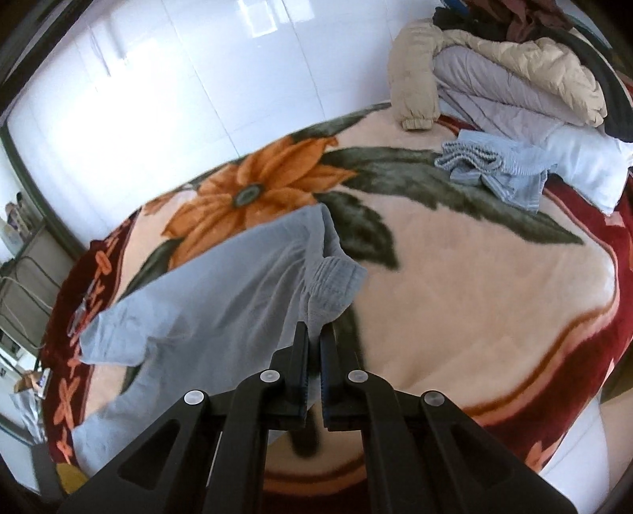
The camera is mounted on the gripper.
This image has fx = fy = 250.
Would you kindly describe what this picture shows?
A black two-fingered gripper is at a light grey-blue garment spread on a flower-patterned blanket, with a pile of folded clothes nearby and a shiny white tiled surface behind.
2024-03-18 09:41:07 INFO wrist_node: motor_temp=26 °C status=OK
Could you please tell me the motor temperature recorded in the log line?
26 °C
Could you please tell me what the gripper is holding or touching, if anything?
A light grey-blue garment
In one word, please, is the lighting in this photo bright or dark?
Bright
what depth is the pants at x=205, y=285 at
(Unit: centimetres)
Looks like 33.5cm.
